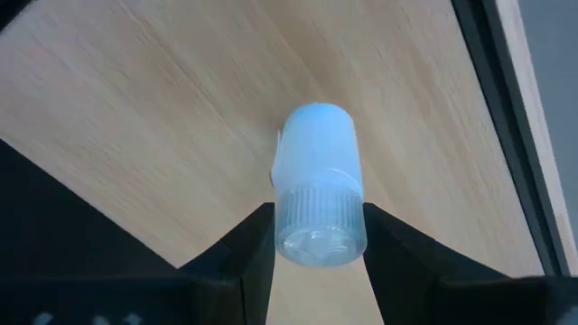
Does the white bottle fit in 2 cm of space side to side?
No
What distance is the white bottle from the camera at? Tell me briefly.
It's about 10.2 cm away.
